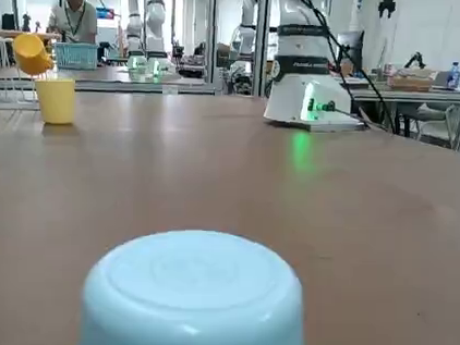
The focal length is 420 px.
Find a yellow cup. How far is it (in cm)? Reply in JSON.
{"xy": [32, 57], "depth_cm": 97.4}
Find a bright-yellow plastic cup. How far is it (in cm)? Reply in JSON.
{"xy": [57, 93], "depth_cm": 80.7}
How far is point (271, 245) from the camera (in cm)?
33.6
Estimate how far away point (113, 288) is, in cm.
10.4
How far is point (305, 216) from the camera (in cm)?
40.6
